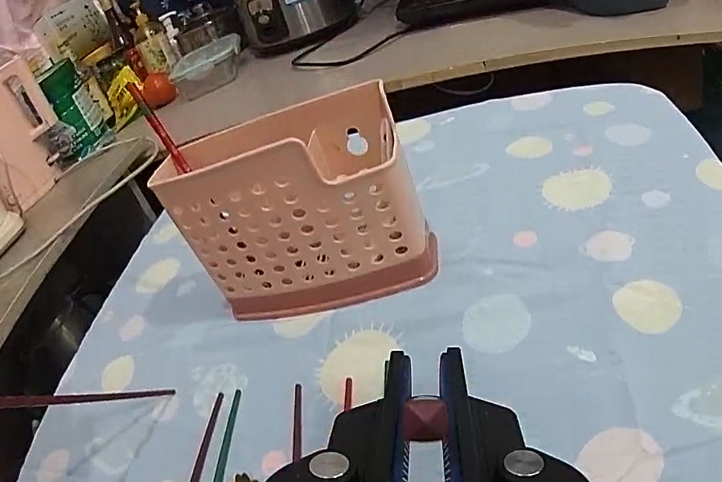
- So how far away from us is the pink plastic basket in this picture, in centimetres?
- around 33.5 cm
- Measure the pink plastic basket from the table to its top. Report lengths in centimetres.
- around 14.4 cm
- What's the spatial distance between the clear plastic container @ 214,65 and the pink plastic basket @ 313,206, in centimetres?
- around 69.0 cm
